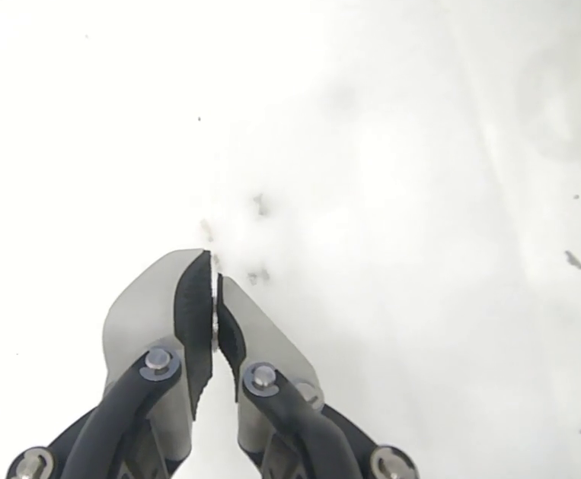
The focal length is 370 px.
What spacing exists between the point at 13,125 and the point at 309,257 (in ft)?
0.506

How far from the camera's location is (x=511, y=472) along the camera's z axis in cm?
14.3

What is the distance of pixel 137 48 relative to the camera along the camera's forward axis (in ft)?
0.490

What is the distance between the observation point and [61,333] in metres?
0.164

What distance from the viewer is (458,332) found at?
14.2 centimetres

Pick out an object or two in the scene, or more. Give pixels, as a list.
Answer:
- key (215,344)

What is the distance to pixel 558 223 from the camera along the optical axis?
0.136 meters

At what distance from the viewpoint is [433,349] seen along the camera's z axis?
14.3cm

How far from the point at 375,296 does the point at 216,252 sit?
0.213ft

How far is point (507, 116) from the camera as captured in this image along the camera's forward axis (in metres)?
0.136

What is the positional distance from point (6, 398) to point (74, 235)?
11.0 cm

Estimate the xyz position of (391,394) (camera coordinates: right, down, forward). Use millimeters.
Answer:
(40, 61, 146)

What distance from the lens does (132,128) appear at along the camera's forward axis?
5.98 inches

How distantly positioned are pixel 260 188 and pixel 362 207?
3.9 cm

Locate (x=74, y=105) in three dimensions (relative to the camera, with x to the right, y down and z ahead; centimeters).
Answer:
(-9.6, -6.1, 15.5)
